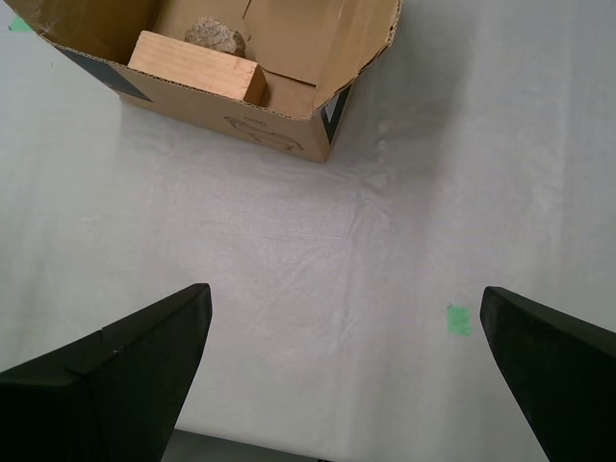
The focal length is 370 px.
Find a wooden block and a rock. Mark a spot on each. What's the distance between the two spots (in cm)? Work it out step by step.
Wooden block: at (197, 68), depth ≈ 30.3 cm
Rock: at (216, 36), depth ≈ 32.7 cm
Gap in the image plane ≈ 4.1 cm
Depth gap = 32.7 − 30.3 = 2.4 cm
Distance = √(gap in the image plane² + depth gap²) = √(4.1² + 2.4²) = 4.8 cm
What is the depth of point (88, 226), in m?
0.347
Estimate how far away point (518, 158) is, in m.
0.309
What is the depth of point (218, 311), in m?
0.322
